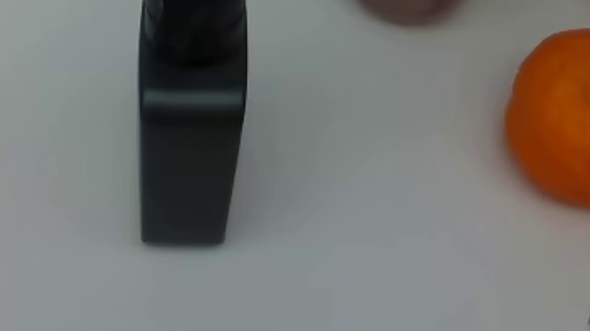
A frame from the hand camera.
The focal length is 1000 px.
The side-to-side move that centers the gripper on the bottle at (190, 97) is 1.6 cm left.
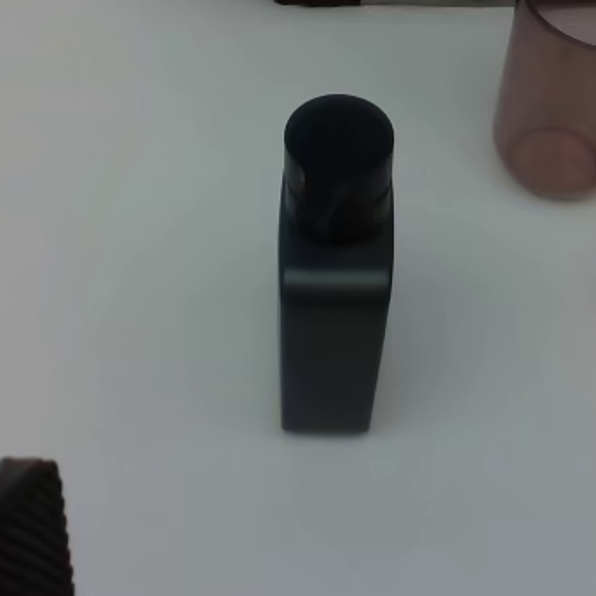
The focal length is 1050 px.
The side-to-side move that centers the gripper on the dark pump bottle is 1.5 cm left.
